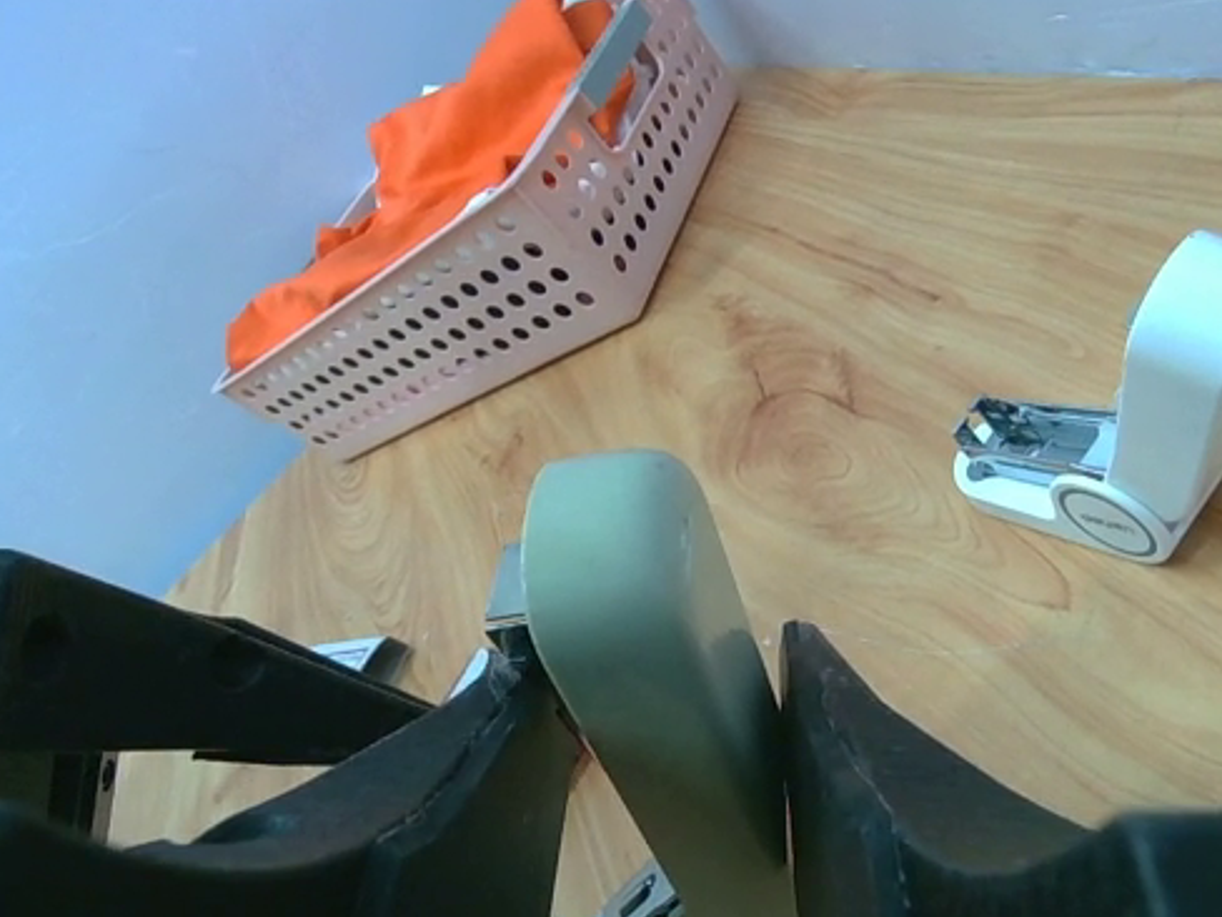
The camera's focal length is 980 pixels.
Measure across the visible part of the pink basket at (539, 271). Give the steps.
Real span: about 31.5 cm
Opposite edges: (327, 450), (717, 57)
Span in pixels = sqrt((717 - 327)^2 + (450 - 57)^2) = 554 px
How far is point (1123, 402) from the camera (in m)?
0.154
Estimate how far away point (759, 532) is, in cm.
28.6
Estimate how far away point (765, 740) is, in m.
0.125
